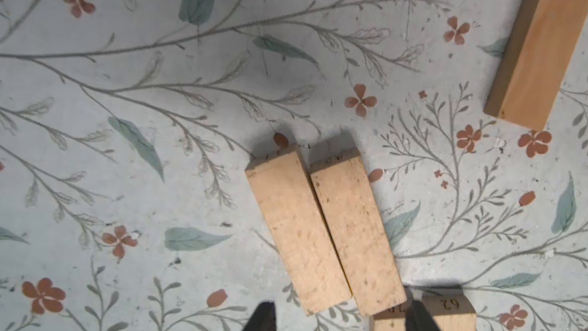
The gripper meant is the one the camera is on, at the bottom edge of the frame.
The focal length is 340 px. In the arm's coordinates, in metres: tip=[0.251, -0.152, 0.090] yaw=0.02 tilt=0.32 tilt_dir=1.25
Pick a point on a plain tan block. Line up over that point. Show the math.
Plain tan block: at (282, 189)
Where the gripper would land: (322, 221)
Error right in the image ≈ -0.018 m
Error up in the image ≈ 0.015 m
Image right, in the arm's axes = (cos(yaw), sin(yaw)) = (cos(0.02), sin(0.02)) = (1.000, 0.020)
Image up, in the arm's axes = (-sin(yaw), cos(yaw)) = (-0.020, 1.000)
Move = error right × image right + error up × image up = -0.018 × (1.000, 0.020) + 0.015 × (-0.020, 1.000) = (-0.018, 0.015) m
Target = tip + move = (0.251, -0.152) + (-0.018, 0.015) = (0.233, -0.137) m
Length of the move = √((-0.018)² + 0.015²) = 0.023 m
Already lined up (within 0.02 m)? 0.023 ≥ 0.02, so no
